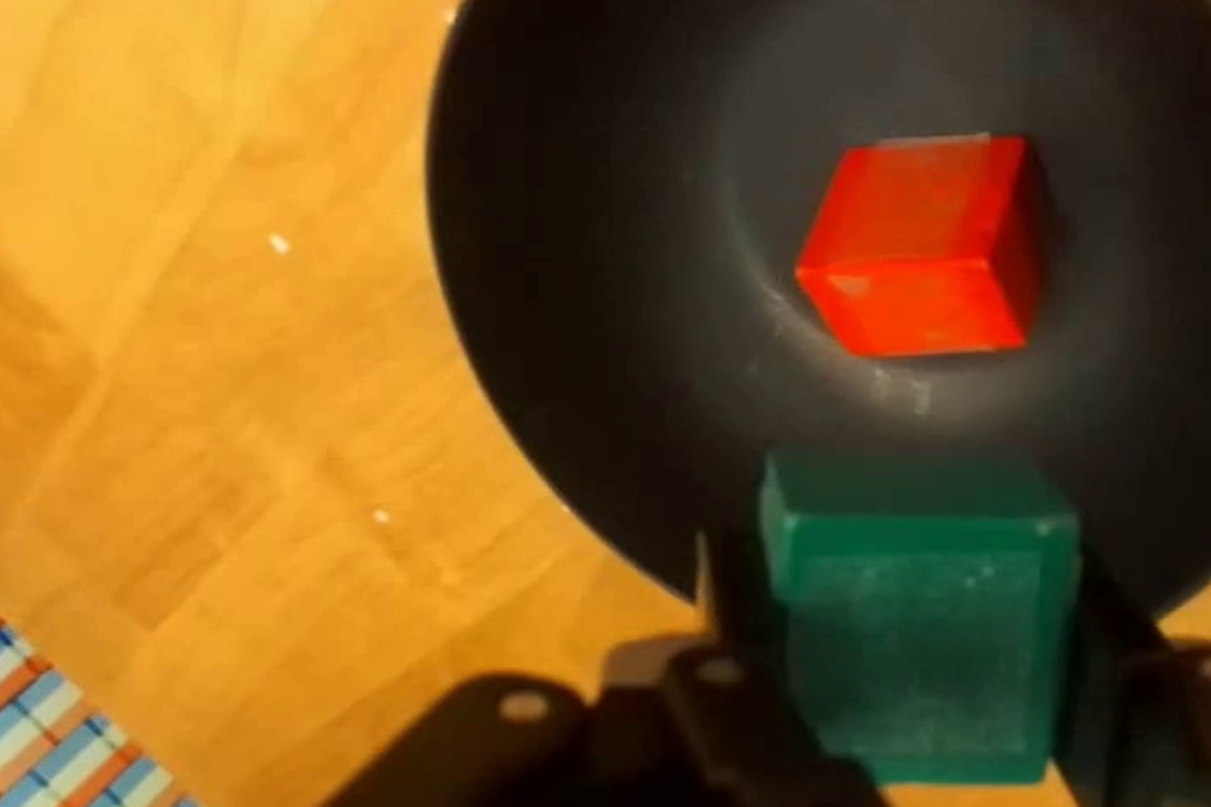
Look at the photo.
Comparing the orange block located at (922,246) and the green block located at (931,656), the more distant object is the orange block.
The width across the orange block located at (922,246) works out to 1.9 in.
Measured across, the green block located at (931,656) comes to 1.3 in.
From the green block located at (931,656) to the orange block located at (922,246) it is 5.1 in.
